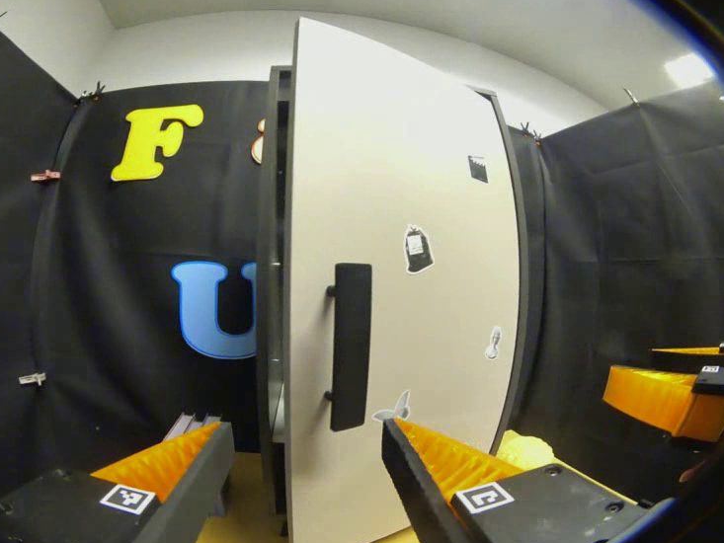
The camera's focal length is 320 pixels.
> Depth estimate for the surface at 136,91, please. Report lengths in mm. Use a full sentence.
Measured from the camera, the surface at 136,91 is 728 millimeters away.
> Kindly provide the distance between the surface at 200,354 and the surface at 166,397. Report lengths in mm. Use a full sentence.
A string stretched from the surface at 200,354 to the surface at 166,397 would measure 198 millimeters.
> What distance separates the surface at 342,199 from the camera in mm? Use a full sentence.
The image puts the surface at 342,199 at a depth of 292 millimeters.
> In terms of distance to the camera, which is greater: the surface at 426,341 or the surface at 200,354? Use a full sentence.
When the surface at 426,341 and the surface at 200,354 are compared by camera distance, the farther is the surface at 200,354.
